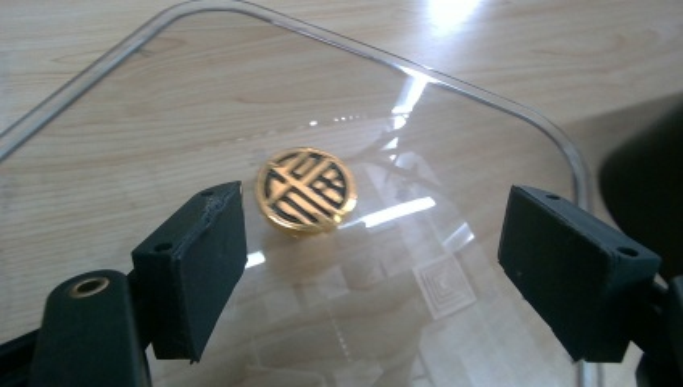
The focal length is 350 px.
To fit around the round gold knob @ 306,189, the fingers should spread 3.2 centimeters.
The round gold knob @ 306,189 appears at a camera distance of 11.6 centimeters.
